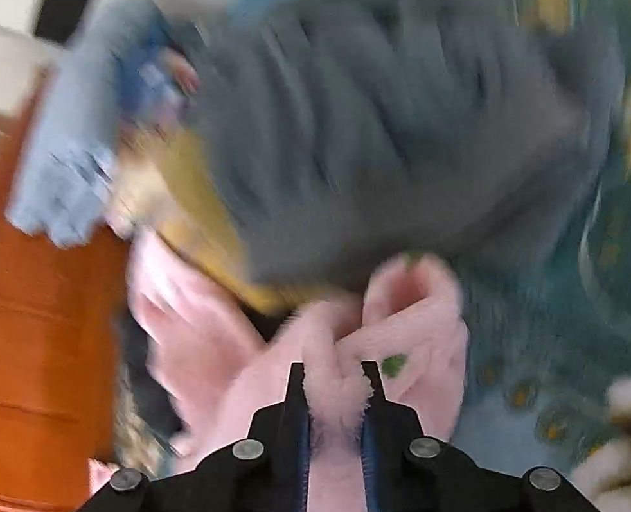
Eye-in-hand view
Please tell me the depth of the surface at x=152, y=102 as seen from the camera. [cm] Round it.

Approximately 95 centimeters

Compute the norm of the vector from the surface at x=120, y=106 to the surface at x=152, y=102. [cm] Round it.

Approximately 11 centimeters

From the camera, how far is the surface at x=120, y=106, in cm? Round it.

Approximately 86 centimeters

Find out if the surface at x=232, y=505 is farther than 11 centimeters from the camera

No

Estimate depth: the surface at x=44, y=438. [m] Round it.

Approximately 0.76 meters

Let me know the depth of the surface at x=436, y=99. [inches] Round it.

Approximately 8 inches

